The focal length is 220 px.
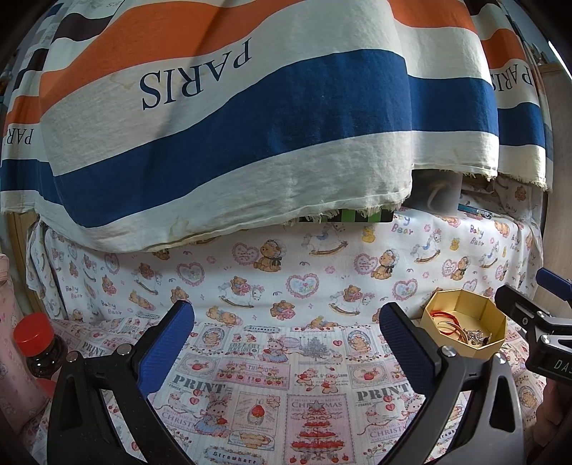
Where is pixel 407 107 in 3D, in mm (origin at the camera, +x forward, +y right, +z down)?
(120, 88, -95)

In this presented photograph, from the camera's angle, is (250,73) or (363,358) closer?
(250,73)

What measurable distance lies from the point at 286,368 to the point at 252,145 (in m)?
0.205

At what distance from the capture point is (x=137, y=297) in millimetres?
264

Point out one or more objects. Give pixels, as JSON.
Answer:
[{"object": "box", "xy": [493, 349]}, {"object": "red-capped bottle", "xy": [36, 343]}]

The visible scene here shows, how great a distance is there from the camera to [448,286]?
24.4cm

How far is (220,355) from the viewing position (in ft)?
0.684

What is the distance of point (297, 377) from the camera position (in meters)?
0.186

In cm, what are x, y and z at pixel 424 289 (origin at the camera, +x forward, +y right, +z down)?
(24.6, 18.7, 6.9)

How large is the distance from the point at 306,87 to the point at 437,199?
0.723ft

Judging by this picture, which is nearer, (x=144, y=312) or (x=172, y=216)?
(x=172, y=216)

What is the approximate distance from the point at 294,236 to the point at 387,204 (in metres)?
0.111

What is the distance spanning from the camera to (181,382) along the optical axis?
0.164 m

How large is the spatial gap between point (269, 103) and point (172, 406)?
25.9 cm

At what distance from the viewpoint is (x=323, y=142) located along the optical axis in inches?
4.97

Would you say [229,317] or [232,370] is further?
[229,317]

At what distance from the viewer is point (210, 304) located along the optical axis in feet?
0.842

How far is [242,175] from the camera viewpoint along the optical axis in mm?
144
